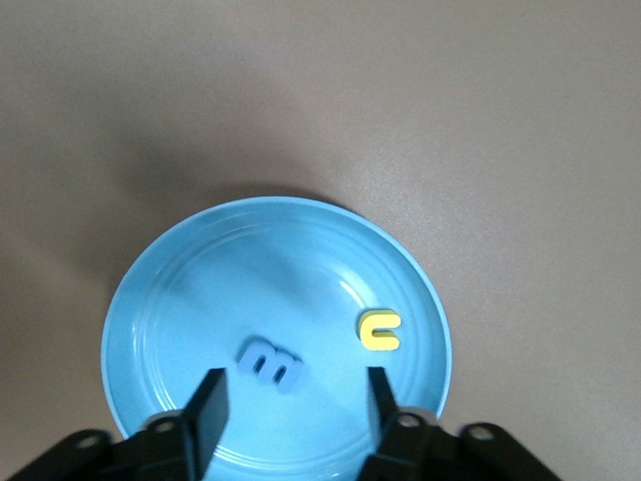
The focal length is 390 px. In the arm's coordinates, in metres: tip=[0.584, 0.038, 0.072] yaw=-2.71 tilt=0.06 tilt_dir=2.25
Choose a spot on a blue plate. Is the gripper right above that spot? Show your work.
Blue plate: pixel (281, 275)
Spot straight below the gripper: (301, 319)
Offset right in the image ≈ -0.012 m
Offset up in the image ≈ 0.029 m
Image right, in the arm's axes = (cos(yaw), sin(yaw)) = (cos(-2.71), sin(-2.71)) = (-0.908, -0.418)
Image up, in the arm's axes = (-sin(yaw), cos(yaw)) = (0.418, -0.908)
Move = offset right × image right + offset up × image up = -0.012 × (-0.908, -0.418) + 0.029 × (0.418, -0.908) = (0.023, -0.021) m
New position = tip + move = (0.584, 0.038) + (0.023, -0.021) = (0.607, 0.017) m
Distance to move = √(0.023² + (-0.021)²) = 0.031 m
Lined up (within 0.02 m)? 0.031 ≥ 0.02, so no
